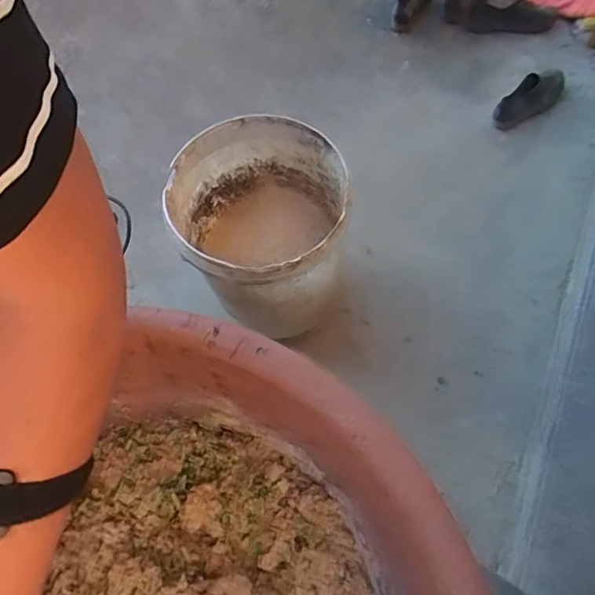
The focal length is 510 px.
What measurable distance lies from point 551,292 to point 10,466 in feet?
3.38

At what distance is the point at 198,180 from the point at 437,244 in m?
0.53

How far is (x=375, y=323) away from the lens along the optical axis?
1.05 m

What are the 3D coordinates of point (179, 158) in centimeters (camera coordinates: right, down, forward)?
(-19.7, -23.1, 85.5)

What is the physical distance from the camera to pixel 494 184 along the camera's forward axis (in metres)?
1.12

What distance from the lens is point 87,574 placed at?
0.45 metres

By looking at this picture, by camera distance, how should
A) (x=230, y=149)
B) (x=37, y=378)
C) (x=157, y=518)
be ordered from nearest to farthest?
(x=37, y=378) < (x=157, y=518) < (x=230, y=149)

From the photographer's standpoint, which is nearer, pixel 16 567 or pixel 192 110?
pixel 16 567

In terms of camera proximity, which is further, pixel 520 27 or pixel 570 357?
pixel 520 27

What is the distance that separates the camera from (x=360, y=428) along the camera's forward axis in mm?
324

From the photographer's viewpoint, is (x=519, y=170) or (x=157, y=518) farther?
(x=519, y=170)

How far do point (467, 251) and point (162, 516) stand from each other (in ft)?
2.78

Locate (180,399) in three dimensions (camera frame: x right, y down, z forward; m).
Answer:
(-0.107, 0.093, 0.469)

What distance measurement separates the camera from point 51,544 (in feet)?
0.90

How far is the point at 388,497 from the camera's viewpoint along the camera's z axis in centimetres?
31.9

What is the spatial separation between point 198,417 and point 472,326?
2.289 feet

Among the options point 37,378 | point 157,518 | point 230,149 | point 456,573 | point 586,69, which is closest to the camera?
point 37,378

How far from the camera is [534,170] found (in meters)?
1.11

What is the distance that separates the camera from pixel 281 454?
1.659 ft

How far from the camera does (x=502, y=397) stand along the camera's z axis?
0.95 meters

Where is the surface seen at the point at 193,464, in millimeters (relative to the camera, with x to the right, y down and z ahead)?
(-103, 166, 509)

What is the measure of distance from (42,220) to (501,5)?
61.27 inches

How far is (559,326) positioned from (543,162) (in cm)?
38.1
